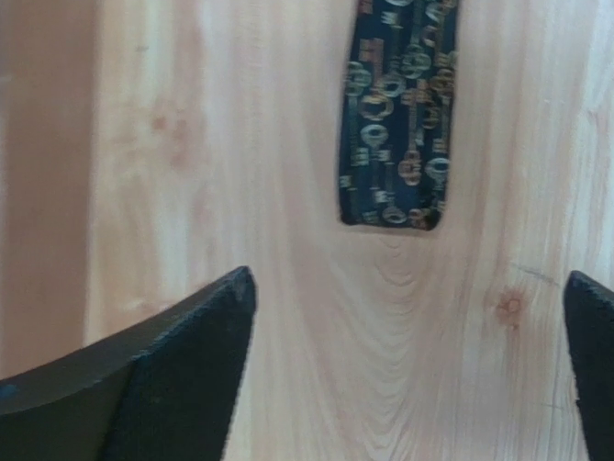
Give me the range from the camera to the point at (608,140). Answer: 21.0 cm
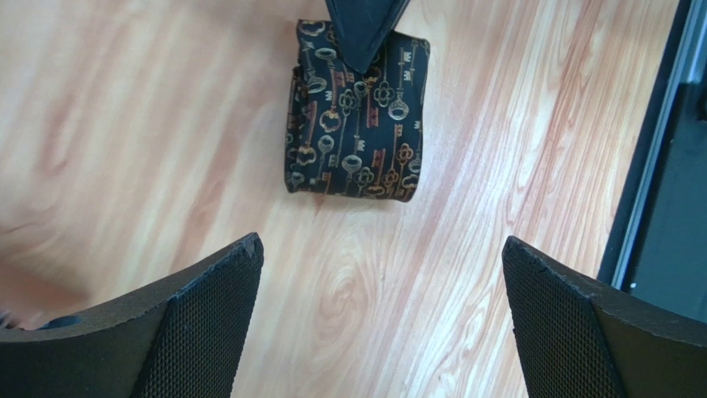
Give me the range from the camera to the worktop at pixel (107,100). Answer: 27.0 cm
